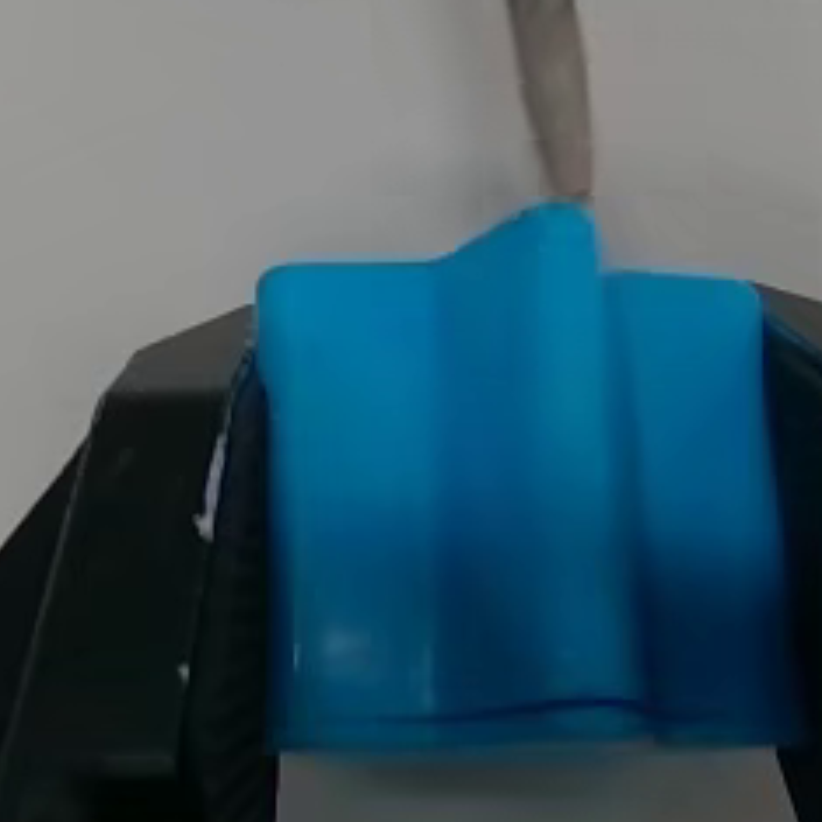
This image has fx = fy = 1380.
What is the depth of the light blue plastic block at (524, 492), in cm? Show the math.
Real span ≈ 2.9 cm
Endpoints: (512, 223), (536, 744)
Apparent span = sqrt((536 - 512)^2 + (744 - 223)^2) = 522 px
Depth = focal length * real span / apparent span = 1380 * 2.9 / 522 = 7.7 cm
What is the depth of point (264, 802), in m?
0.07
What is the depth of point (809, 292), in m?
0.11
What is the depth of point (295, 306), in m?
0.09
